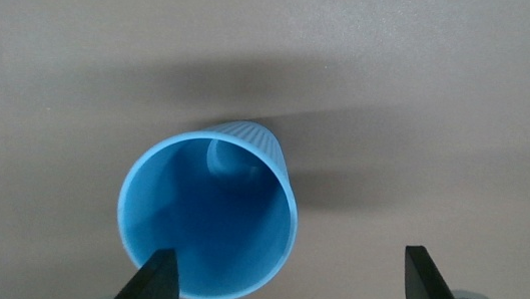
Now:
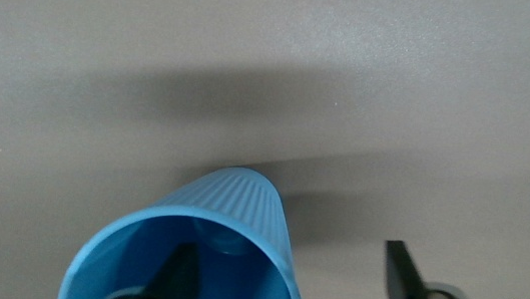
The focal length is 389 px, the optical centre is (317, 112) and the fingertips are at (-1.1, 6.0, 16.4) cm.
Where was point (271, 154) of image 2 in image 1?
[274, 110]
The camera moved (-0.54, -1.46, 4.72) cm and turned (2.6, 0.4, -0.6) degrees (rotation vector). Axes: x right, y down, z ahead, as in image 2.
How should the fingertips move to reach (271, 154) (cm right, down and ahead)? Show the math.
Same point in image 1: (274, 110)
Lens distortion: small
Without the rotation = (274, 110) rotated by (-2.6, -0.4, 0.6) degrees = (271, 127)
Shift in y = 127 - 154 = -27 px
Pixels from centre = 127 - 112 = 15 px
Depth = (focal length * move down - pixels from centre * move ahead) / shift = (389 * (-1.46) - 15 * 4.72) / (-27) = (-567.94 - 70.8) / (-27) = -638.74 / (-27) = 23.7 cm
Right of the camera = (x - centre x) * depth / focal length = (271 - 317) * 23.7 / 389 = -2.8 cm
Down from the camera = (y - centre y) * depth / focal length = (154 - 112) * 23.7 / 389 = 2.6 cm
From the fingertips = (right, down, depth) - fingertips = (-2.8, 2.6, 23.7) - (-1.1, 6.0, 16.4) = (-1.7, -3.4, 7.3) cm
Is that point where the fingertips would close? no
